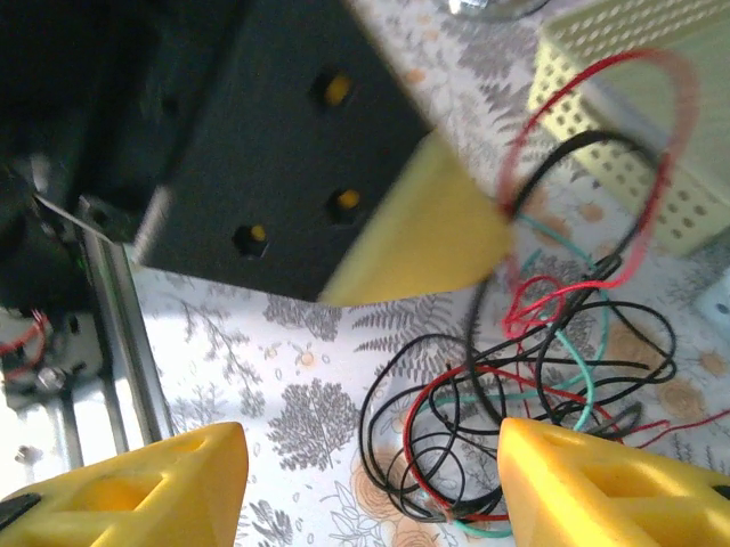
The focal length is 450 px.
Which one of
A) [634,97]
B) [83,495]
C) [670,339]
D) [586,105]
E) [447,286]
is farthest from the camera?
[634,97]

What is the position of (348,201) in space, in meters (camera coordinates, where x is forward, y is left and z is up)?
(0.073, 0.003, 0.012)

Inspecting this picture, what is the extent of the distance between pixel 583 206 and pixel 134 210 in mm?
364

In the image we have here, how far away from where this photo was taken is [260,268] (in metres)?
0.08

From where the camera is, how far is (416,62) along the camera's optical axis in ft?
1.51

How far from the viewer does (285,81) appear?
0.210 ft

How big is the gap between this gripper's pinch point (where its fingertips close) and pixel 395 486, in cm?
21.0

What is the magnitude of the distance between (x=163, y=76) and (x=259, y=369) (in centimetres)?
27.2

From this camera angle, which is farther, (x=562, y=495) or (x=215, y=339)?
(x=215, y=339)

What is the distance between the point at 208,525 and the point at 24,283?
1.050ft

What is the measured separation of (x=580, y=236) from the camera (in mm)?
355

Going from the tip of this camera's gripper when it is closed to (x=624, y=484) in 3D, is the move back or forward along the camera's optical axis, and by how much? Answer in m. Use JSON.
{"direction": "back", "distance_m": 0.020}

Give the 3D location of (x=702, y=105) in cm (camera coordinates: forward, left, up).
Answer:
(40.7, -30.9, 15.5)

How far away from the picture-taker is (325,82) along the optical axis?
0.06 meters

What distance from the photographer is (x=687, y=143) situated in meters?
0.39

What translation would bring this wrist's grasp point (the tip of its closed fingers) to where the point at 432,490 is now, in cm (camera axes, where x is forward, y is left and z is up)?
(17.8, -3.8, -9.8)

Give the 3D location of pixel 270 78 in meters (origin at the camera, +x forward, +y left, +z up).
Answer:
(0.064, 0.014, 0.028)

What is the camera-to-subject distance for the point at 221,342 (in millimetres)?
329

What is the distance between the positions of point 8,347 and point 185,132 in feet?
1.14

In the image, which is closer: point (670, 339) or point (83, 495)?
point (83, 495)

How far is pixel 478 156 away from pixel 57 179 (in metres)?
0.37

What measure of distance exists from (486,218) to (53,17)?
2.88 inches

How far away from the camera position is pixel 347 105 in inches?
2.56

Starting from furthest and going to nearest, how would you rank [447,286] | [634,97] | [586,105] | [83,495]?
[634,97], [586,105], [447,286], [83,495]

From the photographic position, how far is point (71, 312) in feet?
1.10

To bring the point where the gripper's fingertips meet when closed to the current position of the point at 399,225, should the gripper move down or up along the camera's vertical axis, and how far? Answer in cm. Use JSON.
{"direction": "up", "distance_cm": 4.3}

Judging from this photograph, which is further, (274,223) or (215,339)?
(215,339)
